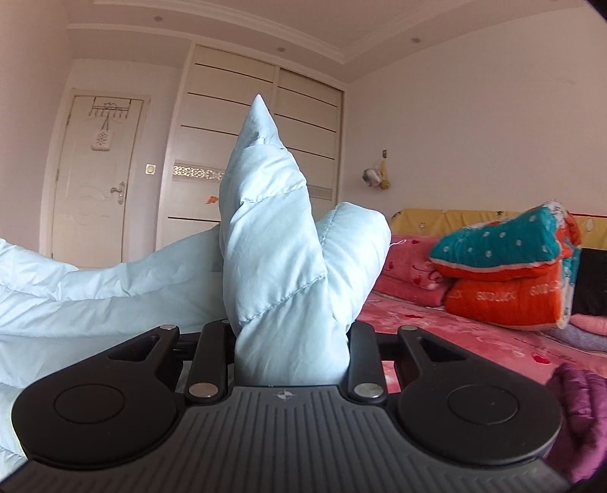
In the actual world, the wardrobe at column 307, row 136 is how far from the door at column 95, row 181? about 193 cm
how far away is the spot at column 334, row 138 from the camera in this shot about 258 cm
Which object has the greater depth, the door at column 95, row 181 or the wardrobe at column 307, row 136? the wardrobe
